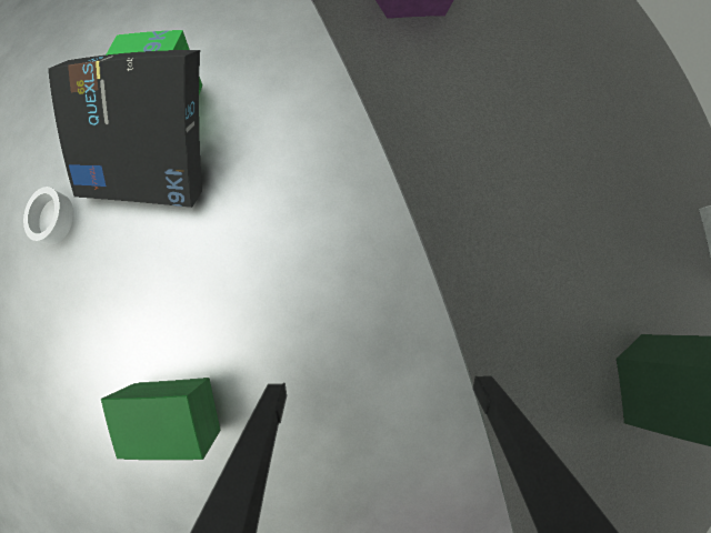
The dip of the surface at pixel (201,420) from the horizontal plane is 90°.
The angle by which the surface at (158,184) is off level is 50°.
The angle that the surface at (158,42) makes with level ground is 0°.
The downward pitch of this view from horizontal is 78°.
